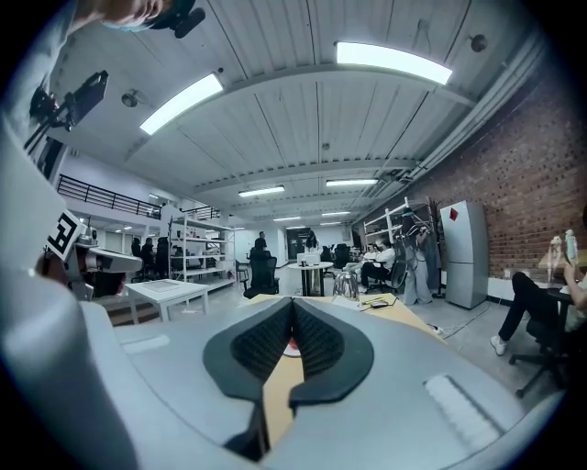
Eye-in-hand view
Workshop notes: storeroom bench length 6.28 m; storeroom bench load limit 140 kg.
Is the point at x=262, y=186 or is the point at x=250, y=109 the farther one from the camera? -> Of the point at x=262, y=186 and the point at x=250, y=109, the one with the larger depth is the point at x=262, y=186.
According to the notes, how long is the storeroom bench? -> 6.28 m
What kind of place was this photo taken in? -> It was taken in a large open indoor workspace with desks, chairs and shelves.
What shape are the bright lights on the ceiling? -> They are long, narrow rectangles.
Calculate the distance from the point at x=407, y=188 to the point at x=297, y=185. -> The Euclidean distance from the point at x=407, y=188 to the point at x=297, y=185 measures 2.99 meters.
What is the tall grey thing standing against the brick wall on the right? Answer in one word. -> Refrigerator
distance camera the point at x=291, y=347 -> The point at x=291, y=347 lies at roughly 0.40 meters from the camera.
